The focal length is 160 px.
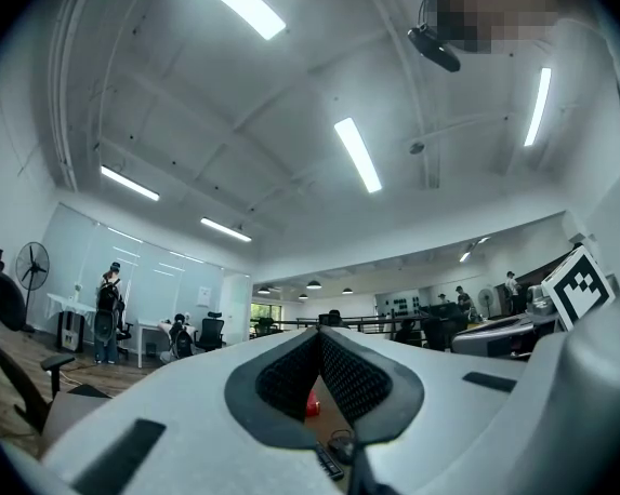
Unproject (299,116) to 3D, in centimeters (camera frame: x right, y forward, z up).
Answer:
(-17.0, 209.2, 199.8)

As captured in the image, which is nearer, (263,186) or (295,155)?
(295,155)

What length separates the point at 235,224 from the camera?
4.54 metres

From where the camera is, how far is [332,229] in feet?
12.79

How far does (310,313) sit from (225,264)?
366.5cm

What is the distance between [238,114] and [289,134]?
34.62 inches

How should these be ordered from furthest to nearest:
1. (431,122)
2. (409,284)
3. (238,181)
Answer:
(409,284) > (238,181) > (431,122)

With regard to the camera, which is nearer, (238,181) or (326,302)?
(238,181)

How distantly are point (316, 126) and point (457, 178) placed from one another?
2995 mm

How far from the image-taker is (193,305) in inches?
132.81

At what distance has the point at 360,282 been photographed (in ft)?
19.28

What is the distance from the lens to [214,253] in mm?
4173

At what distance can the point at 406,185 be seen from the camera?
3.26 m

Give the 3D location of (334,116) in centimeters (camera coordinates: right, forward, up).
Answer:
(36.8, 205.8, 198.1)

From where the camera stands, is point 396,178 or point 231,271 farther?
point 231,271

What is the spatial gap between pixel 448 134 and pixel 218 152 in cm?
409.7

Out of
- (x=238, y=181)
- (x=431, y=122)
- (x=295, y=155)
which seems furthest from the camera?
(x=238, y=181)

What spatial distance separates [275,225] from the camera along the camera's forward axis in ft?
15.76

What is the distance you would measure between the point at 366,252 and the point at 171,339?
376.9 centimetres

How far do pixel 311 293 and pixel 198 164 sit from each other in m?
5.59

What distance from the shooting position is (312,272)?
3865mm

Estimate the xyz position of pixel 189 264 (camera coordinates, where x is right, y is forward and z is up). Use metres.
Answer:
(-2.997, 3.564, -0.420)

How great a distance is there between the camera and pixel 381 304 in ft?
18.82
